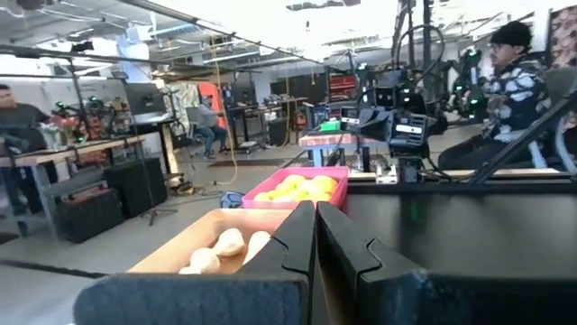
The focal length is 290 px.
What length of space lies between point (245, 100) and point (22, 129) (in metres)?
3.185

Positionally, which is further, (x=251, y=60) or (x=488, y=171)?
(x=251, y=60)

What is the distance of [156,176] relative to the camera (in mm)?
3509

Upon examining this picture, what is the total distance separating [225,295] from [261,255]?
0.030 meters

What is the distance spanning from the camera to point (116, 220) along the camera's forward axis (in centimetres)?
304.4

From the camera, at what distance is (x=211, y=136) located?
16.859 feet

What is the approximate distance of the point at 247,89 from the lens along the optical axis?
5.322 metres

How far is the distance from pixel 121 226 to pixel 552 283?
3558mm

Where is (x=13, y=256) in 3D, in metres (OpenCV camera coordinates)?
(-2.485, 0.826, 2.602)

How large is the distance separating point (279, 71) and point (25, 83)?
3.482 metres

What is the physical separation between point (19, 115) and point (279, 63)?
3.622 metres

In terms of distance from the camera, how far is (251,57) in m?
5.150

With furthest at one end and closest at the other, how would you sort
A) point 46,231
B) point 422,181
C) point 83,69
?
1. point 83,69
2. point 46,231
3. point 422,181

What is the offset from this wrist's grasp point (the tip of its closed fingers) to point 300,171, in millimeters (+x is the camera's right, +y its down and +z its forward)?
(18, 1, 698)

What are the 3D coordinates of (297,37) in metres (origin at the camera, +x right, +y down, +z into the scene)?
(0.128, -2.146, 4.913)

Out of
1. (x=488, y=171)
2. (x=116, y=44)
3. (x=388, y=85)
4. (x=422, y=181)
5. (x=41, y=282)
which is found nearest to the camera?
(x=388, y=85)

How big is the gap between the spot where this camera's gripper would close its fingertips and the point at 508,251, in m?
0.460

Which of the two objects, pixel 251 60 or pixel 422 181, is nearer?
pixel 422 181

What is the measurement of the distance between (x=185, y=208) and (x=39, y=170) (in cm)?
140.8

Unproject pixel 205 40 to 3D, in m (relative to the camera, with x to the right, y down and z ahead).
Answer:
(-1.496, -2.184, 5.099)

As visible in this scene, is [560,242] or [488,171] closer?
[560,242]

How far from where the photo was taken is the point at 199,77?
523.3cm

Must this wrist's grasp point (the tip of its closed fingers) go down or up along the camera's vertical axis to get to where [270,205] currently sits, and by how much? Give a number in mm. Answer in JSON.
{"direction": "down", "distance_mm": 57}

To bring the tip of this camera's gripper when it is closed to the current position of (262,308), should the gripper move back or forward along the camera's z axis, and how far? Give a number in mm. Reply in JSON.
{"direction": "back", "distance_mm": 73}

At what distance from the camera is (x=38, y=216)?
3.062 metres

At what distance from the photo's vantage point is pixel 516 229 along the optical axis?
48.3 centimetres

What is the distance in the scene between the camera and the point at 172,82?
5089 mm
